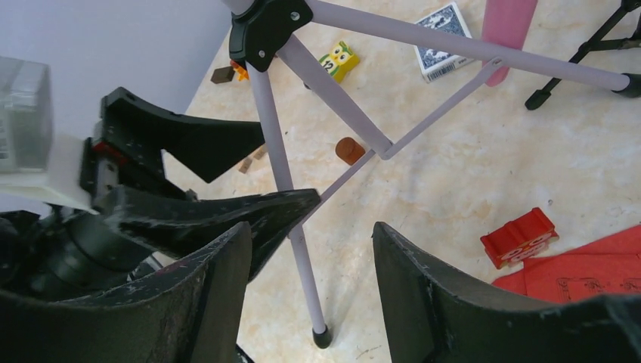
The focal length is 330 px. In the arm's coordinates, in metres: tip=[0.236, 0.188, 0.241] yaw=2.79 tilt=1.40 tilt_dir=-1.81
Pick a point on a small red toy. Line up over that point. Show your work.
Small red toy: at (521, 238)
Where the gripper would land: (443, 297)
Gap right in the picture ≈ 0.080 m
Gap up in the picture ≈ 0.025 m
Picture right, in the arm's axes = (cos(yaw), sin(yaw)) = (cos(2.79), sin(2.79)) = (-0.939, 0.344)
Picture up, in the arm's axes = (-sin(yaw), cos(yaw)) = (-0.344, -0.939)
Move = gap right × picture right + gap up × picture up = 0.080 × (-0.939, 0.344) + 0.025 × (-0.344, -0.939) = (-0.084, 0.004) m
Goal = tip + move = (0.236, 0.188) + (-0.084, 0.004) = (0.152, 0.192) m
Length of the move = √((-0.084)² + 0.004²) = 0.084 m
Lined up already (within 0.02 m)? 0.084 ≥ 0.02, so no
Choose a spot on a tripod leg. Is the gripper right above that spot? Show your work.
Tripod leg: at (261, 86)
Where the gripper would land: (443, 297)
Gap right in the picture ≈ -0.041 m
Gap up in the picture ≈ 0.109 m
Picture right, in the arm's axes = (cos(yaw), sin(yaw)) = (cos(2.79), sin(2.79)) = (-0.939, 0.344)
Picture up, in the arm's axes = (-sin(yaw), cos(yaw)) = (-0.344, -0.939)
Move = gap right × picture right + gap up × picture up = -0.041 × (-0.939, 0.344) + 0.109 × (-0.344, -0.939) = (0.001, -0.116) m
Goal = tip + move = (0.236, 0.188) + (0.001, -0.116) = (0.237, 0.072) m
Length of the move = √(0.001² + (-0.116)²) = 0.116 m
Lined up (within 0.02 m)? 0.116 ≥ 0.02, so no
